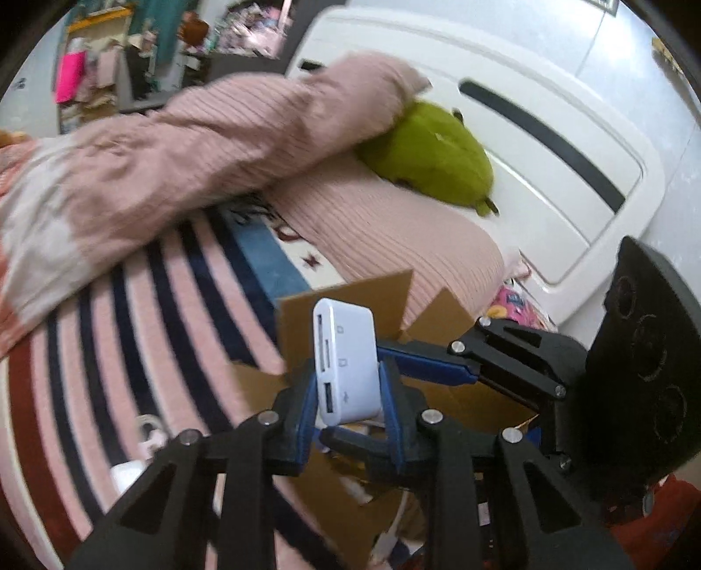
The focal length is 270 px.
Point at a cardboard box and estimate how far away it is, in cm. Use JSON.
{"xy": [485, 408], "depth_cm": 20.5}
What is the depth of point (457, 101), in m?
0.552
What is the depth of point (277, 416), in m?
0.079
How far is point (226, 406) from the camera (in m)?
0.263
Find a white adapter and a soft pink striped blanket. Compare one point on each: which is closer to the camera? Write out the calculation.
White adapter: pixel (344, 327), depth ≈ 11.3 cm
Soft pink striped blanket: pixel (181, 149), depth ≈ 28.8 cm
Comparison: 11.3 < 28.8
Closer to the camera: white adapter
